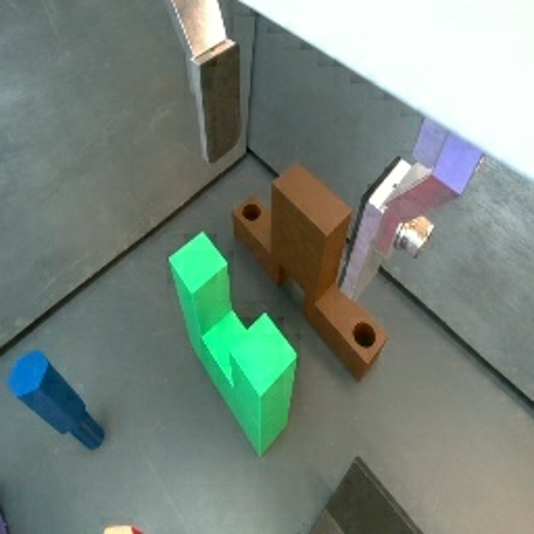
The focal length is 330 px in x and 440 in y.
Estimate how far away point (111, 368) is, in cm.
30.1
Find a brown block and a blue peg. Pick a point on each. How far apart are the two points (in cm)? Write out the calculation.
Brown block: at (309, 224), depth ≈ 25.3 cm
Blue peg: at (34, 380), depth ≈ 18.9 cm
Difference across the image ≈ 18.6 cm
Depth difference = 25.3 - 18.9 = 6.4 cm
Total distance = √(difference across the image² + depth difference²) = √(18.6² + 6.4²) = 19.7 cm
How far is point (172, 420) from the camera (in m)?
0.280
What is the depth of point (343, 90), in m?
0.319
